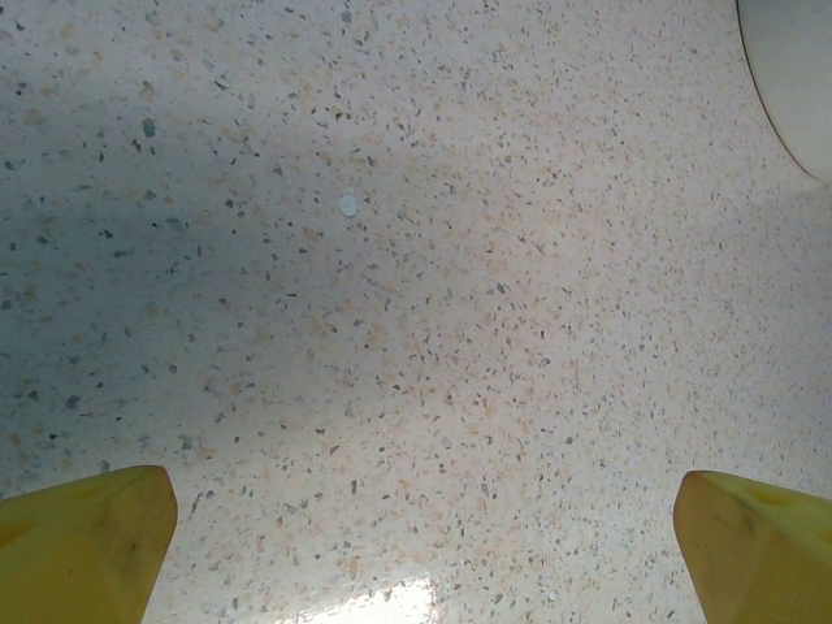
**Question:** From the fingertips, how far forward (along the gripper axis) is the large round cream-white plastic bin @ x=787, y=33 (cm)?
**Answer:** approximately 32.6 centimeters

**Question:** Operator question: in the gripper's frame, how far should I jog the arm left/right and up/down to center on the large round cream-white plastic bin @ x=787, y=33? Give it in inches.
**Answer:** right: 9.6 inches, up: 3.4 inches

